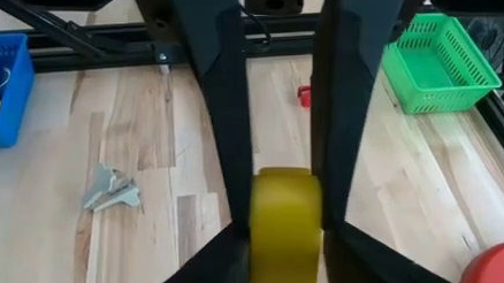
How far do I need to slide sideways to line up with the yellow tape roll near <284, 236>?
Left: 0.004 meters.
